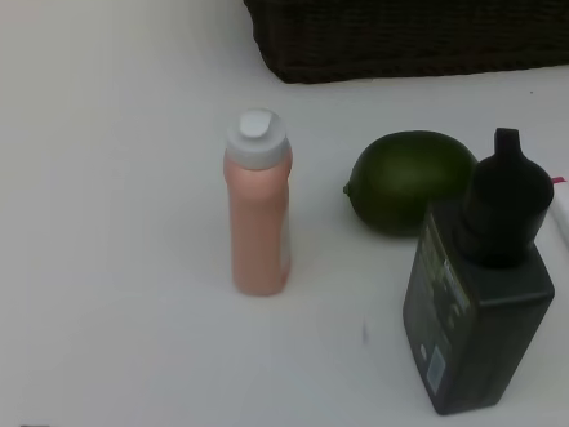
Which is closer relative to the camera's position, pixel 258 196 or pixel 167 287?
pixel 258 196

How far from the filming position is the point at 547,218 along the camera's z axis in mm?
475

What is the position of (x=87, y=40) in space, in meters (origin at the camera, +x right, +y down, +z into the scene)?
(-0.142, -0.124, 0.576)

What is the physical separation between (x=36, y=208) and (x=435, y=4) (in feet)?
0.894

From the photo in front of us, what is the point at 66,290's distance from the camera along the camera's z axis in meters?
0.437

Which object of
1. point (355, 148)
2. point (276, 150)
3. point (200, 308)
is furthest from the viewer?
point (355, 148)

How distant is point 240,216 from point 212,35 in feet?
0.787

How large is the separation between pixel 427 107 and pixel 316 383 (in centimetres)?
22.3

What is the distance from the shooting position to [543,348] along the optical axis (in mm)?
417

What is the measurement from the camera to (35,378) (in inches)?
15.80

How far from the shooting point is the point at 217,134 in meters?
0.518

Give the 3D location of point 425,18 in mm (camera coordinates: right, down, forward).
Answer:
(88, -122, 501)

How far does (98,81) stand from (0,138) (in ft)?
0.257

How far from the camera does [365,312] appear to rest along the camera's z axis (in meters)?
0.430

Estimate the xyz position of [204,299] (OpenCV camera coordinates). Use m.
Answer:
(-0.045, 0.048, 0.435)

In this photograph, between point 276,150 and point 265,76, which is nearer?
point 276,150

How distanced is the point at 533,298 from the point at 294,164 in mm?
225

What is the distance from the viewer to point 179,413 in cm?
39.0

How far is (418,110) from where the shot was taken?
1.752ft

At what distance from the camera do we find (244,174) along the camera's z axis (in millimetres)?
361

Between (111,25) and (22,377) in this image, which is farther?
(111,25)

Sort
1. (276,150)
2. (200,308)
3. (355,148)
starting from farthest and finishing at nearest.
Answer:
(355,148) > (200,308) > (276,150)

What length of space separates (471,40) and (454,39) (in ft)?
0.039
